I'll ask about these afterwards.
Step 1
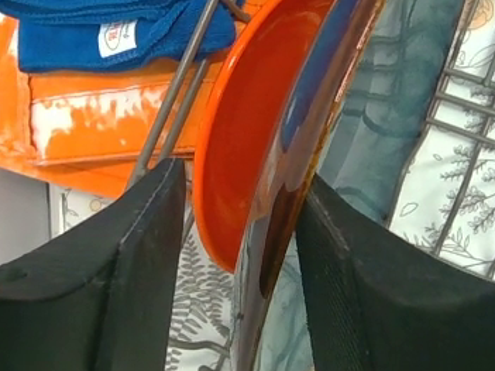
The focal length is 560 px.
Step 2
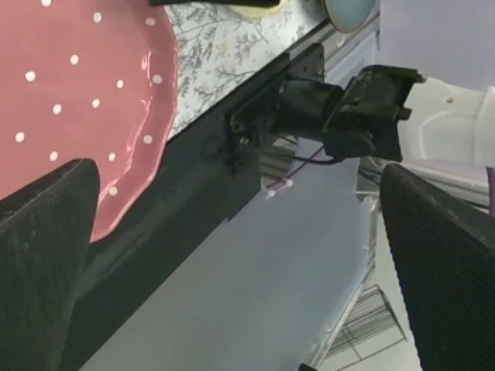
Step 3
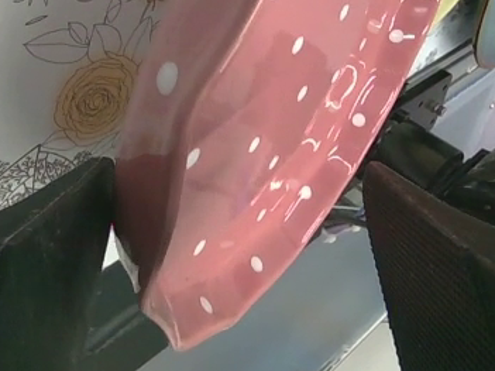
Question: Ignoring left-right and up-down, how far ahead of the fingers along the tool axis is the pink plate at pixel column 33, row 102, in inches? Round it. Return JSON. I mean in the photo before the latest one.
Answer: {"value_in": 5}

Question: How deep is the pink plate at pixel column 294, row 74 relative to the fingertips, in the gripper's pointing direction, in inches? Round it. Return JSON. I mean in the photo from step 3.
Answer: {"value_in": 2}

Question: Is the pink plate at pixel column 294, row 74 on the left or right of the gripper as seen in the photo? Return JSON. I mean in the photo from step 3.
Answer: {"value": "right"}

